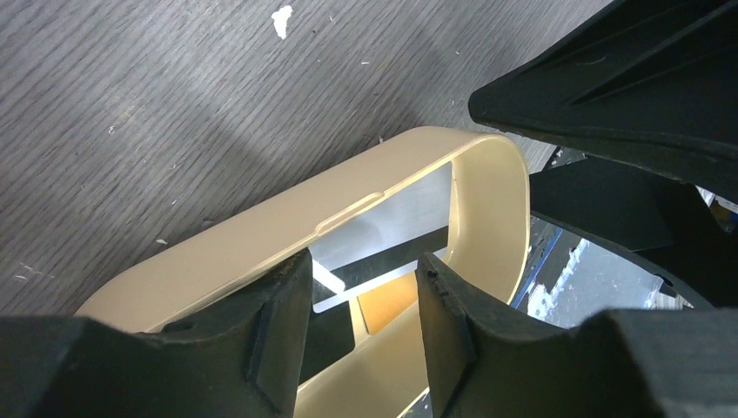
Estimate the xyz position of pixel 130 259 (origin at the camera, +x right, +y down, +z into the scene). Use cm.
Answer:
(-7.4, 1.5, 11.7)

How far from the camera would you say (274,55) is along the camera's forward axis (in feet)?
0.418

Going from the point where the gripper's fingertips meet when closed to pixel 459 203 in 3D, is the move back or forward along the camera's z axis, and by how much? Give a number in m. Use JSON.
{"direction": "forward", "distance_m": 0.050}

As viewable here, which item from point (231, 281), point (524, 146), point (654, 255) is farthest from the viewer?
point (524, 146)

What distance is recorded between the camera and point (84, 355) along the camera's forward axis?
0.035m

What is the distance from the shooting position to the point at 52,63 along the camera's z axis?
93 mm

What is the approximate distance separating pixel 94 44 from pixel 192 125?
3.1cm

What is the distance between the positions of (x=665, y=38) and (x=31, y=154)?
181 millimetres

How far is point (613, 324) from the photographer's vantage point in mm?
34

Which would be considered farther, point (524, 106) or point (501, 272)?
point (501, 272)

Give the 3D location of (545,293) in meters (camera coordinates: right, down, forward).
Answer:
(0.153, 0.071, 0.324)

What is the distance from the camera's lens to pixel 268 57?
0.126m

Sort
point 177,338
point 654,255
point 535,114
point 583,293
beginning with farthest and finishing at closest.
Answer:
point 583,293 > point 654,255 > point 535,114 > point 177,338

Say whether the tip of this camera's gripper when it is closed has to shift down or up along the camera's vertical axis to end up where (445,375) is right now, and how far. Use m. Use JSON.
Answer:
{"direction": "down", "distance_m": 0.022}

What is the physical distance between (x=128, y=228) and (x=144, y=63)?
0.049 m

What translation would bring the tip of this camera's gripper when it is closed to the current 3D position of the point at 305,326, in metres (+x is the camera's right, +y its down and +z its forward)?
(-0.020, 0.022, -0.019)

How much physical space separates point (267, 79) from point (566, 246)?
0.294 m

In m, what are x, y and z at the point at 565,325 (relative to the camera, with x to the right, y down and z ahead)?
(0.199, 0.115, 0.378)

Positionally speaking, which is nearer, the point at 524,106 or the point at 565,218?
the point at 524,106

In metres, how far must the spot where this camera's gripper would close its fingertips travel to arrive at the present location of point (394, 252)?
0.036

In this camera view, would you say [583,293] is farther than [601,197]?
Yes

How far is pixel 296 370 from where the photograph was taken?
11.5cm

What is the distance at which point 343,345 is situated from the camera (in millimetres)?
178

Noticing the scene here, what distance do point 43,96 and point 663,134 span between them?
0.159 meters

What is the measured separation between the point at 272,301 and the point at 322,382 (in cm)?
10.2

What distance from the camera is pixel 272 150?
0.136m

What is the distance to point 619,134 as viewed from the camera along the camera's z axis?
0.346 feet
